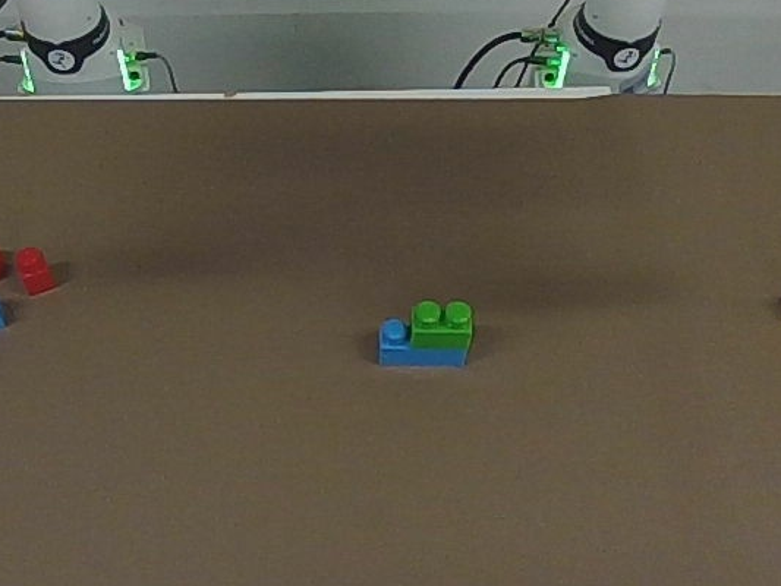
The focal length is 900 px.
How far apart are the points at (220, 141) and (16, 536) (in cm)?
55.9
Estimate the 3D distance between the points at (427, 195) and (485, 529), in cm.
43.3
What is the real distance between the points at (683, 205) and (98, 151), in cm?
75.5
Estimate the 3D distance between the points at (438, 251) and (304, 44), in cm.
100.8
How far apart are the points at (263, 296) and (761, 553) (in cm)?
58.7
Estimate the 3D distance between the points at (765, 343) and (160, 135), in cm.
79.3
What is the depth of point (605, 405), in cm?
98.0
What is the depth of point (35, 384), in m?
0.979
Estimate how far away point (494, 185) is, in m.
1.161
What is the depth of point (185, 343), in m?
1.014
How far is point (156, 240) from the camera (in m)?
1.101
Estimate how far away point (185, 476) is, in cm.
92.2
